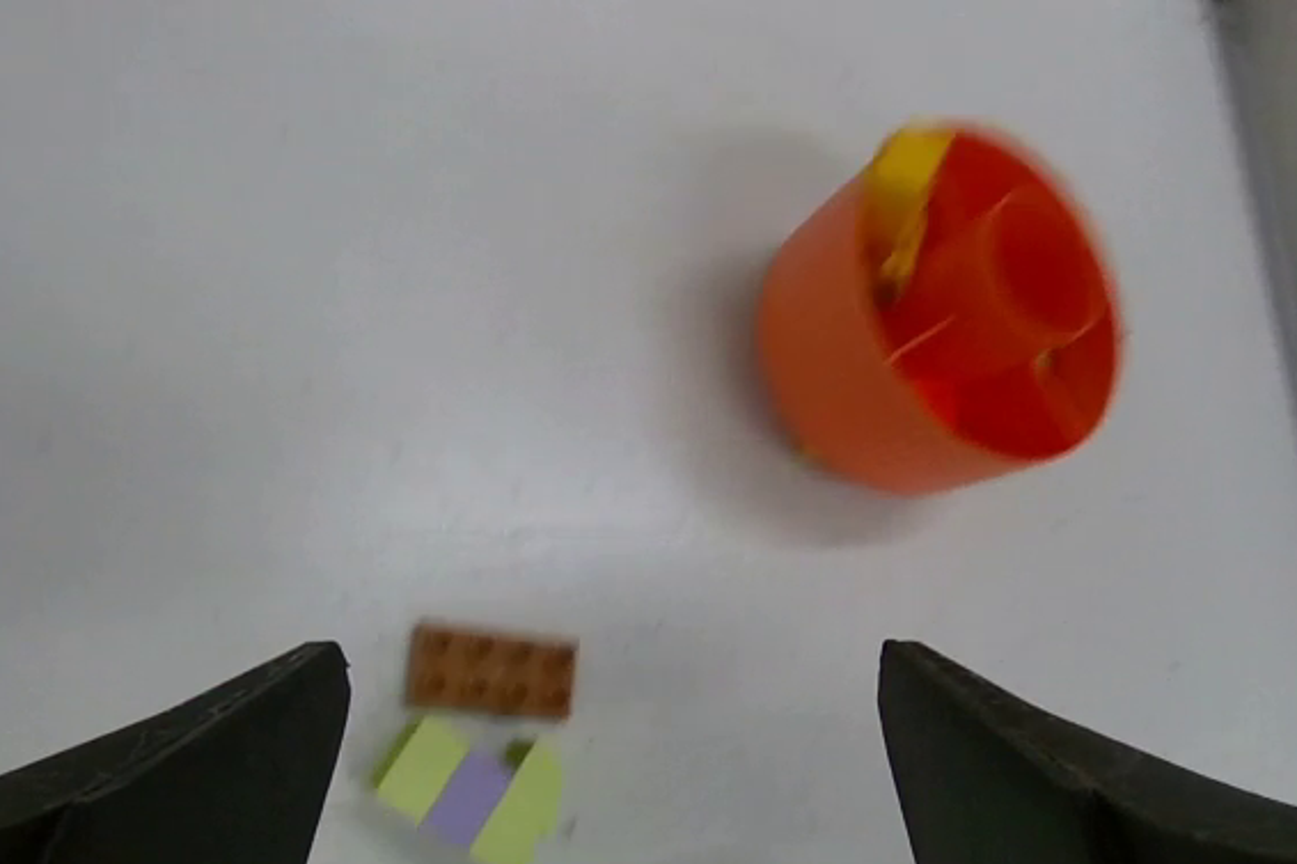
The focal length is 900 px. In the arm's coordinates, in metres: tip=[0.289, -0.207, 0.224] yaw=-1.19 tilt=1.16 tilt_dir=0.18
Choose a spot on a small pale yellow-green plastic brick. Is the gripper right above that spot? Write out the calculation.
Small pale yellow-green plastic brick: pixel (422, 757)
Where the gripper would land: (395, 724)
Offset right in the image ≈ 0.006 m
Offset up in the image ≈ -0.013 m
Image right, in the arm's axes = (cos(yaw), sin(yaw)) = (cos(-1.19), sin(-1.19)) = (0.372, -0.928)
Image up, in the arm's axes = (-sin(yaw), cos(yaw)) = (0.928, 0.372)
Move = offset right · image right + offset up · image up = 0.006 · (0.372, -0.928) + (-0.013) · (0.928, 0.372) = (-0.010, -0.010) m
Goal = tip + move = (0.289, -0.207) + (-0.010, -0.010) = (0.279, -0.217) m
Distance to move = √((-0.010)² + (-0.010)²) = 0.014 m
Lined up (within 0.02 m)? 0.014 < 0.02, so yes
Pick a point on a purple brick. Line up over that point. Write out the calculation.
Purple brick: pixel (480, 780)
Where the gripper would land: (395, 724)
Offset right in the image ≈ 0.026 m
Offset up in the image ≈ -0.021 m
Image right, in the arm's axes = (cos(yaw), sin(yaw)) = (cos(-1.19), sin(-1.19)) = (0.372, -0.928)
Image up, in the arm's axes = (-sin(yaw), cos(yaw)) = (0.928, 0.372)
Move = offset right · image right + offset up · image up = 0.026 · (0.372, -0.928) + (-0.021) · (0.928, 0.372) = (-0.010, -0.032) m
Goal = tip + move = (0.289, -0.207) + (-0.010, -0.032) = (0.279, -0.239) m
Distance to move = √((-0.010)² + (-0.032)²) = 0.034 m
Lined up before the move (within 0.02 m)? 0.034 ≥ 0.02, so no
